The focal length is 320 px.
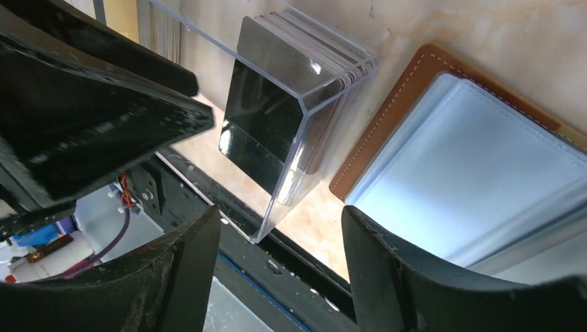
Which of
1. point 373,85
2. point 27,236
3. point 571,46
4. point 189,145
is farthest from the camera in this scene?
point 27,236

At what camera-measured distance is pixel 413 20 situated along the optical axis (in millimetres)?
129

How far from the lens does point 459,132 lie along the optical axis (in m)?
0.130

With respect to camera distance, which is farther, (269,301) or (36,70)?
(269,301)

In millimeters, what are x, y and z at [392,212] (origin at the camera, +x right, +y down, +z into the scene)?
(55, 26, 175)

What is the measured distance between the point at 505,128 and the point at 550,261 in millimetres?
64

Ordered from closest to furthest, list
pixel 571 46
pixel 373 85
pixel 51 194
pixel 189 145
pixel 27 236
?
1. pixel 571 46
2. pixel 51 194
3. pixel 373 85
4. pixel 189 145
5. pixel 27 236

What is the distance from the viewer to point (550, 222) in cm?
12.6

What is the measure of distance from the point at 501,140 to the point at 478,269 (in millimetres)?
74

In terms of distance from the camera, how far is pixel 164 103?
0.139 metres

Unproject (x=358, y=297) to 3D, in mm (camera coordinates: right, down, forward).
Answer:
(24, 48, 115)

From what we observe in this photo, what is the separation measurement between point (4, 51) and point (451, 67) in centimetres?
15.9

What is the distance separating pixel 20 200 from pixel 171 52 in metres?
0.150

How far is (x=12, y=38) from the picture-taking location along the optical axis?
9.3 cm

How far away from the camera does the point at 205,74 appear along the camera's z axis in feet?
0.733

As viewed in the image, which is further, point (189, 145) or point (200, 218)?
point (189, 145)

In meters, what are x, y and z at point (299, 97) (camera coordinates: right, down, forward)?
(0.002, -0.024, 0.110)

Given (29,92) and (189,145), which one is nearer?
(29,92)

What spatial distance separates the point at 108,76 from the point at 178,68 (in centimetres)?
5.5

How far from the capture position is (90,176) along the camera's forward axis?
137 mm

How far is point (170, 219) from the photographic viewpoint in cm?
38.7

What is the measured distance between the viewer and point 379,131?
16.2cm

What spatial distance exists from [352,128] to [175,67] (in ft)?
0.331
